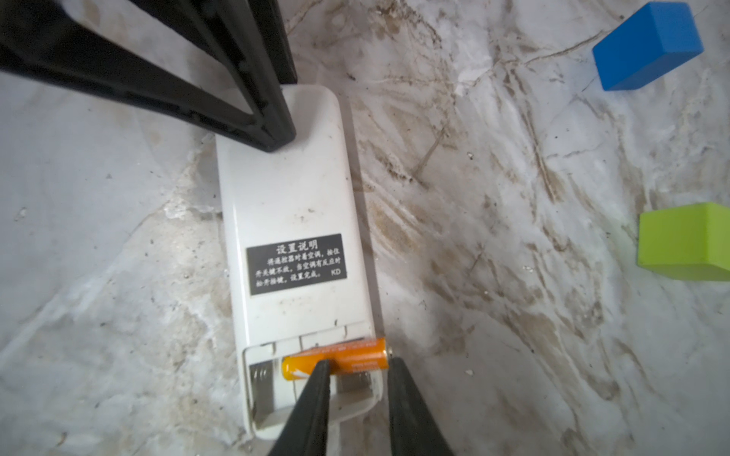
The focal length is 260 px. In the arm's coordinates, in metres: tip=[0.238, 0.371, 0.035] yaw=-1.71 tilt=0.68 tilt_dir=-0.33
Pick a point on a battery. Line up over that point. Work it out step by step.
Battery: at (361, 355)
Spot straight below the gripper: (356, 372)
Gap right in the picture ≈ 0.001 m
Gap up in the picture ≈ 0.006 m
Picture right, in the arm's axes = (cos(yaw), sin(yaw)) = (cos(-1.71), sin(-1.71)) = (-0.139, -0.990)
Picture up, in the arm's axes = (-sin(yaw), cos(yaw)) = (0.990, -0.139)
Move = gap right × picture right + gap up × picture up = 0.001 × (-0.139, -0.990) + 0.006 × (0.990, -0.139) = (0.006, -0.002) m
Goal = tip + move = (0.238, 0.371) + (0.006, -0.002) = (0.244, 0.369) m
Distance to move = √(0.006² + (-0.002)²) = 0.006 m
Lined up to begin with (within 0.02 m)? 0.006 < 0.02, so yes
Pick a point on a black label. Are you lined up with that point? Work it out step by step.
Black label: at (305, 262)
Spot straight below the gripper: (356, 372)
Gap right in the picture ≈ -0.020 m
Gap up in the picture ≈ 0.038 m
Picture right, in the arm's axes = (cos(yaw), sin(yaw)) = (cos(-1.71), sin(-1.71)) = (-0.139, -0.990)
Picture up, in the arm's axes = (-sin(yaw), cos(yaw)) = (0.990, -0.139)
Move = gap right × picture right + gap up × picture up = -0.020 × (-0.139, -0.990) + 0.038 × (0.990, -0.139) = (0.040, 0.015) m
Goal = tip + move = (0.238, 0.371) + (0.040, 0.015) = (0.278, 0.386) m
Distance to move = √(0.040² + 0.015²) = 0.043 m
Lined up (within 0.02 m)? 0.043 ≥ 0.02, so no
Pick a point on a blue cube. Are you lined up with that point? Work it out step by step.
Blue cube: at (655, 41)
Spot straight below the gripper: (356, 372)
Gap right in the picture ≈ 0.162 m
Gap up in the picture ≈ 0.149 m
Picture right, in the arm's axes = (cos(yaw), sin(yaw)) = (cos(-1.71), sin(-1.71)) = (-0.139, -0.990)
Picture up, in the arm's axes = (-sin(yaw), cos(yaw)) = (0.990, -0.139)
Move = gap right × picture right + gap up × picture up = 0.162 × (-0.139, -0.990) + 0.149 × (0.990, -0.139) = (0.125, -0.181) m
Goal = tip + move = (0.238, 0.371) + (0.125, -0.181) = (0.363, 0.190) m
Distance to move = √(0.125² + (-0.181)²) = 0.220 m
Lined up (within 0.02 m)? 0.220 ≥ 0.02, so no
